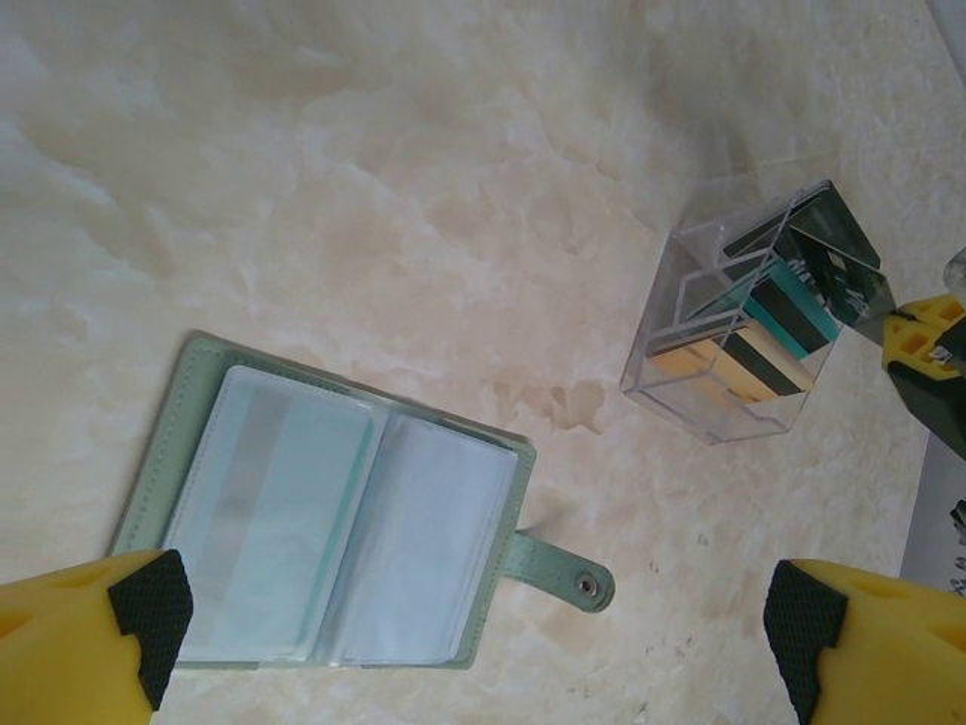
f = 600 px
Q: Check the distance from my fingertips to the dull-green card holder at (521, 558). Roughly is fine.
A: 20 cm.
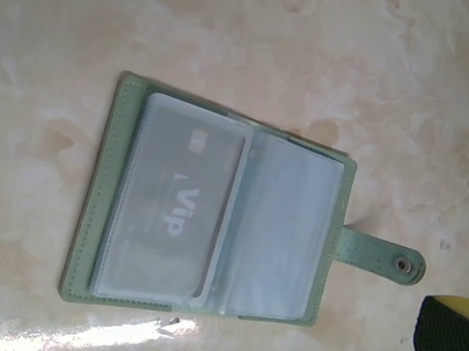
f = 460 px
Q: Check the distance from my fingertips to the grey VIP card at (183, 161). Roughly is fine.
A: 13 cm.
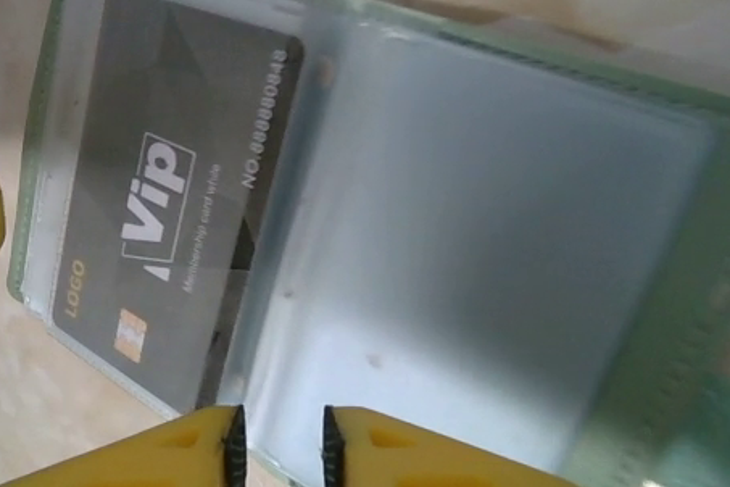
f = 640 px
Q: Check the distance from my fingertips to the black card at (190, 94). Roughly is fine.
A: 8 cm.
